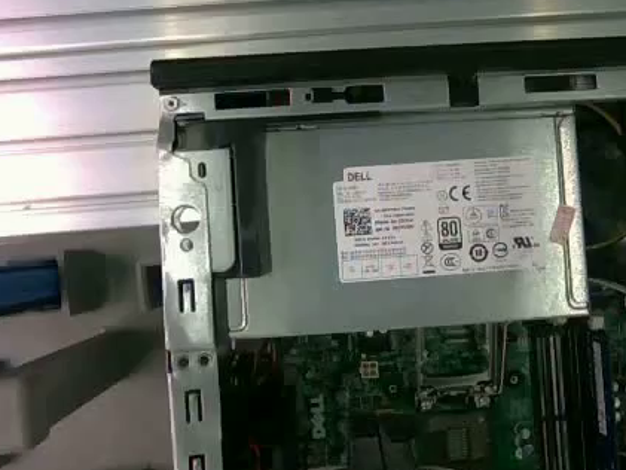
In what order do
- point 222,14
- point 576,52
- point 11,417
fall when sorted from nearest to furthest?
point 576,52 < point 11,417 < point 222,14

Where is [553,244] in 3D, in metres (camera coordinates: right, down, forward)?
(0.090, 0.004, 0.217)

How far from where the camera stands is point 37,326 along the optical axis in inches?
14.74

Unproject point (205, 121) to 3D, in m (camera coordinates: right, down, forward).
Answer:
(-0.038, -0.041, 0.211)

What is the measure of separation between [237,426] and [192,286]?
0.200ft

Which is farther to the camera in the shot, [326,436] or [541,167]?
[326,436]

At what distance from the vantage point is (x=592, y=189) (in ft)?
1.193

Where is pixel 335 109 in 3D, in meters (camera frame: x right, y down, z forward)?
(0.008, -0.045, 0.210)

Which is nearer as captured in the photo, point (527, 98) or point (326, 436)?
point (527, 98)

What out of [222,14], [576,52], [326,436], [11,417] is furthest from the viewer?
[222,14]

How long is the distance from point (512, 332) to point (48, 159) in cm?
31.2

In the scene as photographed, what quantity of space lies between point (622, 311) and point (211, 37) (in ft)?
1.023

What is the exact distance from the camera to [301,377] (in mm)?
359

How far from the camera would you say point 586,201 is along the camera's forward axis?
364 mm

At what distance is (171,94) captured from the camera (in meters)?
0.212

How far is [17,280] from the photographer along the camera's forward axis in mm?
298

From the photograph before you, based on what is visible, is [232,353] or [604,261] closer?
[232,353]

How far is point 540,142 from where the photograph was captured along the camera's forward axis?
0.712 ft

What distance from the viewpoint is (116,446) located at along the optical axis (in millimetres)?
374

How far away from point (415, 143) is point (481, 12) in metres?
0.209

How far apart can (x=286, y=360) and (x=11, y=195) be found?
0.674ft

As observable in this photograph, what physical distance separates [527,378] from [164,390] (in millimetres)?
224

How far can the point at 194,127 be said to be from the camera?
21.0 centimetres
